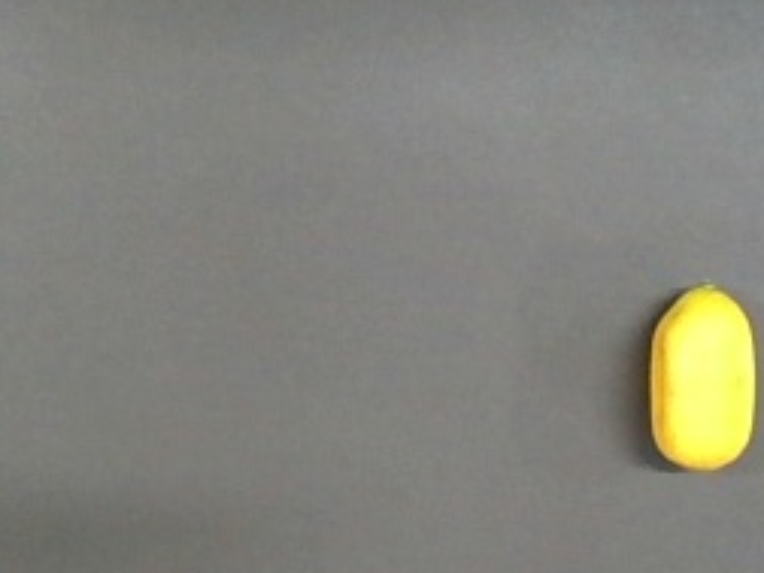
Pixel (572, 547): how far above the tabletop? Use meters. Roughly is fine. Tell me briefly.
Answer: It's 0.00 m up.
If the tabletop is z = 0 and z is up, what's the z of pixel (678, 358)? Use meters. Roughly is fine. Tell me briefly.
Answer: Its height is 0.04 m.
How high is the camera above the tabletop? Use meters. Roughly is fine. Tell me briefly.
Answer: It's 0.58 m up.
